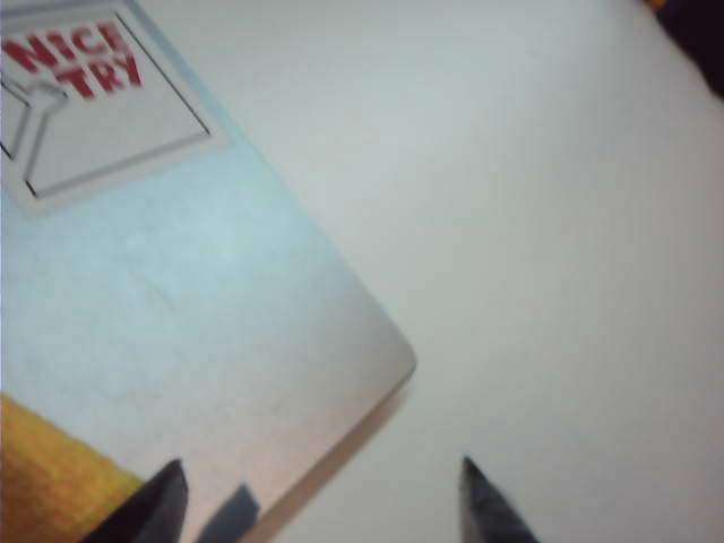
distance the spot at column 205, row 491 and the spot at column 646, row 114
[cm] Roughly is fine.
48 centimeters
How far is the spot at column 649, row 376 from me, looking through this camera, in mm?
323 millimeters
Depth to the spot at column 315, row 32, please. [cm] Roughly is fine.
32 centimeters
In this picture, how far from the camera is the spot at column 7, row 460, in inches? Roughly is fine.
6 inches
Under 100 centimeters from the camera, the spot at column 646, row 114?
yep
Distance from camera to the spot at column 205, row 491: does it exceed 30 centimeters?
nope
